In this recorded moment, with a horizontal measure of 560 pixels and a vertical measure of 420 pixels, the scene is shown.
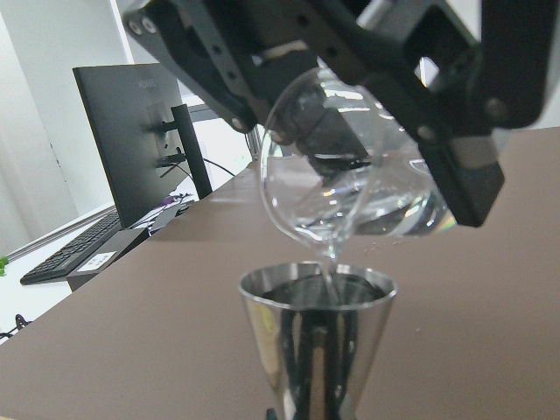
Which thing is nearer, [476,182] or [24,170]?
[476,182]

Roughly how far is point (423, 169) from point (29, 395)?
1.619ft

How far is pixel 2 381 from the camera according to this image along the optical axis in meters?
0.476

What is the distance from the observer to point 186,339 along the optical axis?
0.482 metres

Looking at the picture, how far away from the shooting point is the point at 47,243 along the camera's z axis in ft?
4.190

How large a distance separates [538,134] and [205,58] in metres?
1.070

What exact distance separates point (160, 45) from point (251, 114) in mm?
41

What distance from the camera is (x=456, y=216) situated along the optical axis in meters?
0.132

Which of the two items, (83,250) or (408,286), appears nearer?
(408,286)

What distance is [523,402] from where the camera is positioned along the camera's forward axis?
1.030ft

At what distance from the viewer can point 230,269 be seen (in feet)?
2.073

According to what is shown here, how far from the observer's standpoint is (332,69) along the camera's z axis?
104 mm

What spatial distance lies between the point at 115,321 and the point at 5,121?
2.032m

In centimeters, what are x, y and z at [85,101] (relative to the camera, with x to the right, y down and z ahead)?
(-35.8, -20.3, 74.6)

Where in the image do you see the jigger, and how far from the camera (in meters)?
[315, 332], 0.112 meters

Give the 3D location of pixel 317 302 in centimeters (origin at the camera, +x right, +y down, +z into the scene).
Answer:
(1.2, 3.0, 13.7)

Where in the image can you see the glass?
(350, 184)

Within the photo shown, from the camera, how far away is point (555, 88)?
8.6cm

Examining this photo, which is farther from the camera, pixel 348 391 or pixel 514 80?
pixel 348 391
